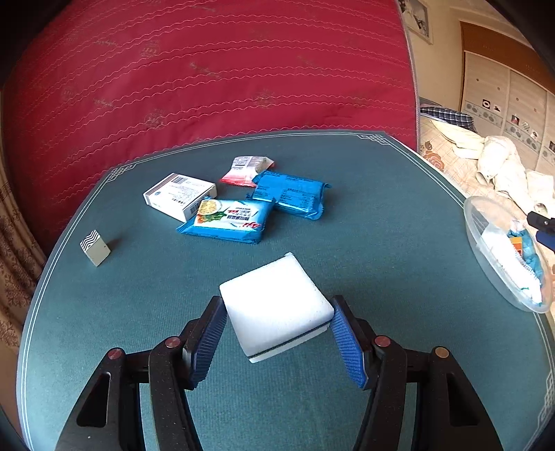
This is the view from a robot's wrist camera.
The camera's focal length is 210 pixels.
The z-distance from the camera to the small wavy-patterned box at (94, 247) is 7.6 inches.
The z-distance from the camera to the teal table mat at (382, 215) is 9.9 inches.
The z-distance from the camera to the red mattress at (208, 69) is 16.7 inches.
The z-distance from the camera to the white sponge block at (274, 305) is 4.2 inches.
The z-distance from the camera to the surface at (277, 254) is 8.4 inches.
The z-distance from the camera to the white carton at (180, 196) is 10.1 inches.
